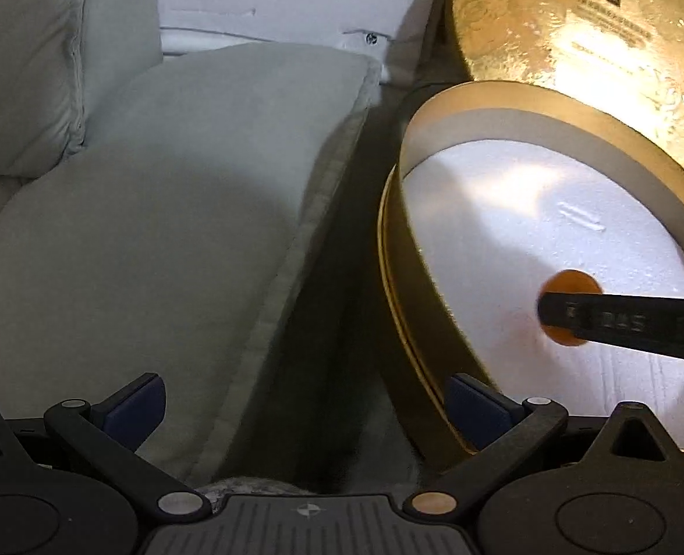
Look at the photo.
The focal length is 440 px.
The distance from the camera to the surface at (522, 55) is 36.3 centimeters.
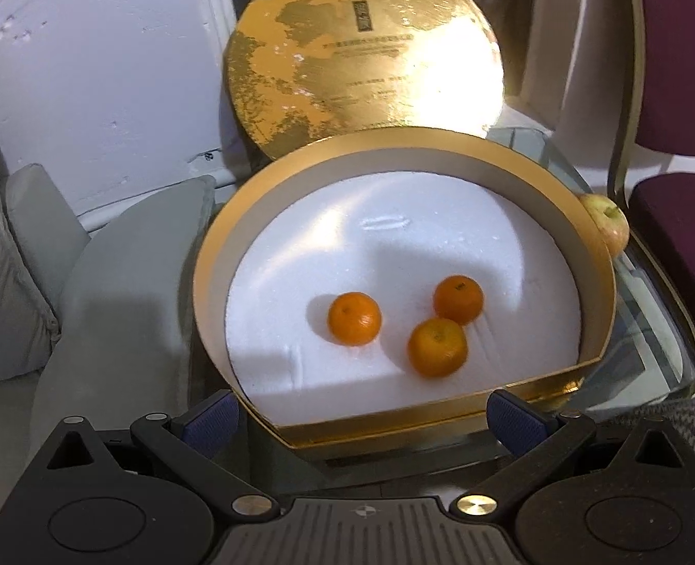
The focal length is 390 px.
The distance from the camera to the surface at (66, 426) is 7.6 centimeters.
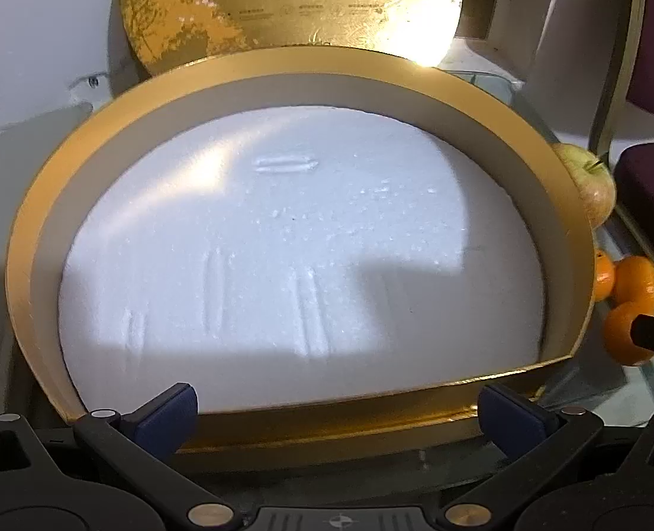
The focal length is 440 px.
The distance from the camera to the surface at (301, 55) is 36.6 centimeters.
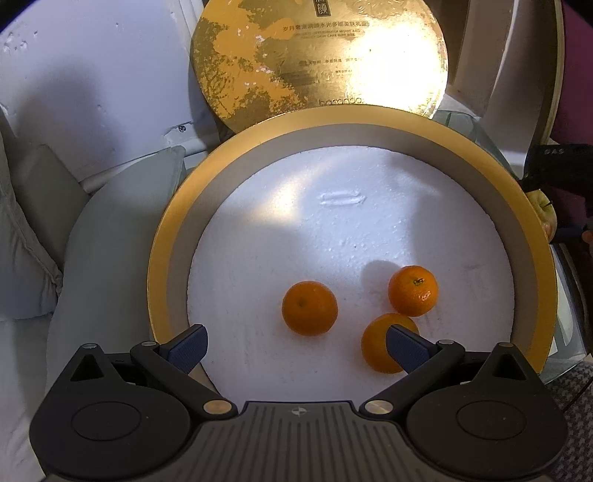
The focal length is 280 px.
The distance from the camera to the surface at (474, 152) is 24.5 centimeters.
